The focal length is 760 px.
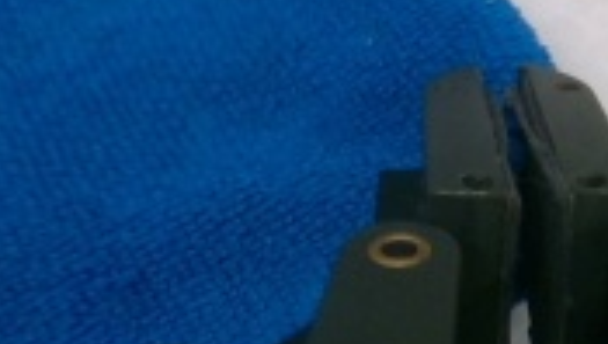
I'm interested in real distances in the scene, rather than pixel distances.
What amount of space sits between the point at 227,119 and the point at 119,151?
0.016 m

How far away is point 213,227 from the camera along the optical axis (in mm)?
106

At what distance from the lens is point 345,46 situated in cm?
11.8

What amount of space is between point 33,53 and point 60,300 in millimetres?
42

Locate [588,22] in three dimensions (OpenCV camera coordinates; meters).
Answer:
(0.052, -0.027, 0.130)

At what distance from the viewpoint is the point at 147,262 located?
0.348 feet

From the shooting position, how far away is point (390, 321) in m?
0.062

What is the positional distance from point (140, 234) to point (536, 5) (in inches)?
3.11

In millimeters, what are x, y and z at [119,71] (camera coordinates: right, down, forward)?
(-28, -16, 123)

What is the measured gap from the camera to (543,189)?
0.080 m

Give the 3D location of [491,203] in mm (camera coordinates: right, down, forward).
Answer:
(19, 3, 75)

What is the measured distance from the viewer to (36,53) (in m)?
0.126

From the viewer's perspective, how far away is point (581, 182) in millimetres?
75

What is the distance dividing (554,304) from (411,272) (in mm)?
20

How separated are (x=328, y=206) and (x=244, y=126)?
1.9cm

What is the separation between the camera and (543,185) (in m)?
0.080

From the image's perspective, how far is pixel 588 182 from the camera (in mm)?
76

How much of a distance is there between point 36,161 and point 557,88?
7.4 cm
